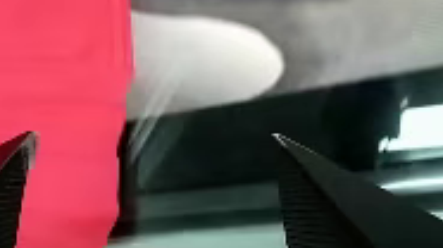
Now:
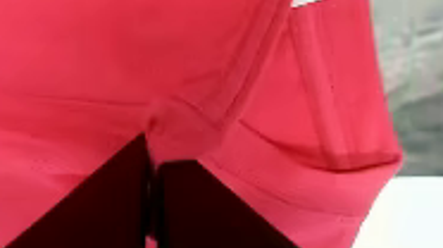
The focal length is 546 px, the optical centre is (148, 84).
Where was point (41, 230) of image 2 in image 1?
on the gripper
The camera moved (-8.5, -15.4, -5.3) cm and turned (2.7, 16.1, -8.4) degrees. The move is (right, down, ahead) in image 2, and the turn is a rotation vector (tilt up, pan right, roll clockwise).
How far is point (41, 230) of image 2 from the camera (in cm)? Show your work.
Same point in image 1: it moves with the camera, so can't triangulate
Depth ~ 14.6 cm
